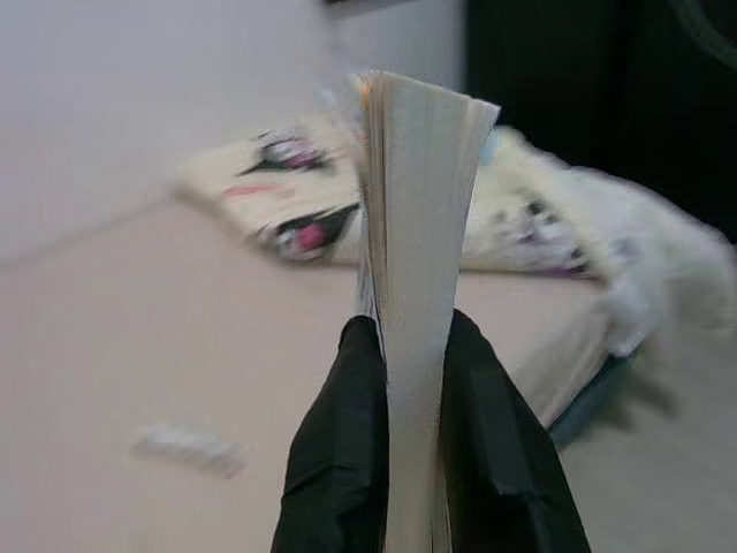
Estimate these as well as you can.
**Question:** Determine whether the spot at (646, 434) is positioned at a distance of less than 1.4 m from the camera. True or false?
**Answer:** True

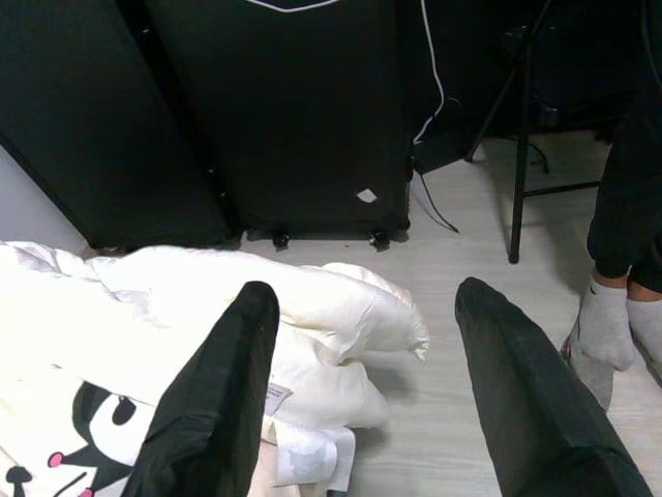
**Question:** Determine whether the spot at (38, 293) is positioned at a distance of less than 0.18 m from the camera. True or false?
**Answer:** False

